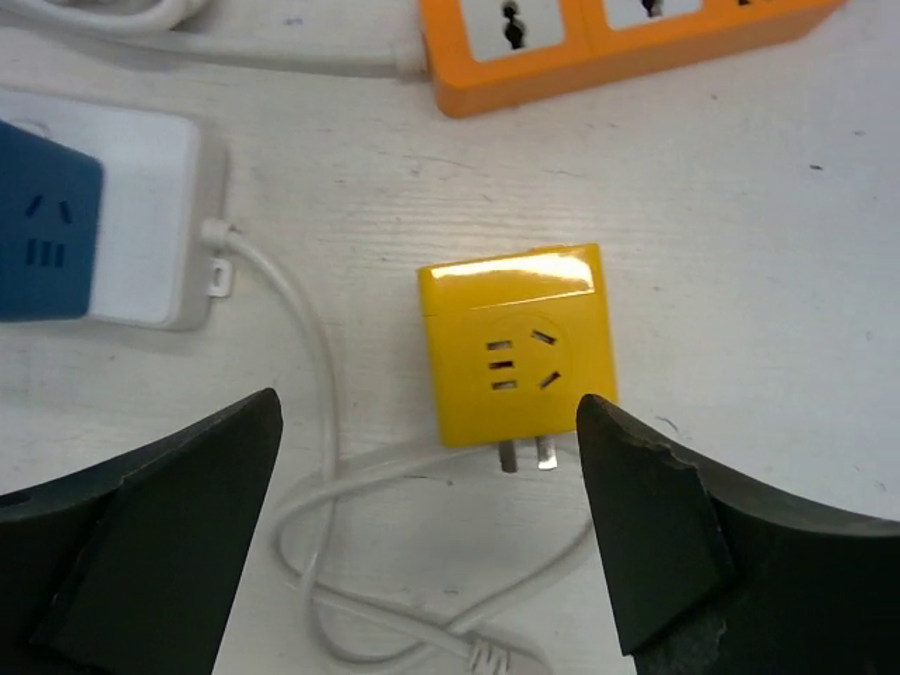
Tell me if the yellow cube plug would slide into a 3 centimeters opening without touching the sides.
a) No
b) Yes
a)
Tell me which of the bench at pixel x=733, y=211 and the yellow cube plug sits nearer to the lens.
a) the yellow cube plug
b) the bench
a)
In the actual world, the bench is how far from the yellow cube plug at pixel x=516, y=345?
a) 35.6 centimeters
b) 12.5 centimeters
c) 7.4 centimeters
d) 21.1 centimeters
b)
